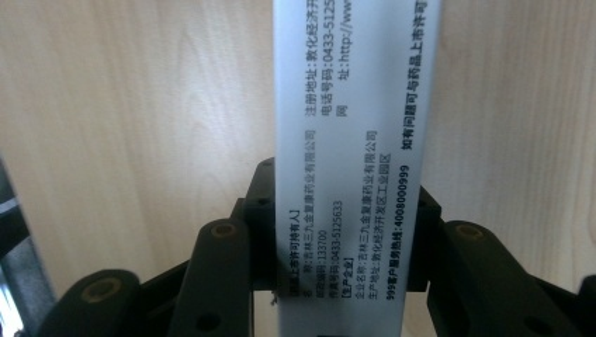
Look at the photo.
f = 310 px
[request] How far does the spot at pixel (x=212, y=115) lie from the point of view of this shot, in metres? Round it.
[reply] Roughly 0.17 m.
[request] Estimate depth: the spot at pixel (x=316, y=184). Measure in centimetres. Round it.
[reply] 7 cm.
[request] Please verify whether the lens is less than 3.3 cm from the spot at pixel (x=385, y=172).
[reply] no
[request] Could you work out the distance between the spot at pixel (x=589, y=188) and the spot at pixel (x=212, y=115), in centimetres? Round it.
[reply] My estimate is 21 cm.
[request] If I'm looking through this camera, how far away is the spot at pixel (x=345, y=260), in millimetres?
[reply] It's 74 mm away.
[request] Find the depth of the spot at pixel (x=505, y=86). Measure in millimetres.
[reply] Its depth is about 151 mm.
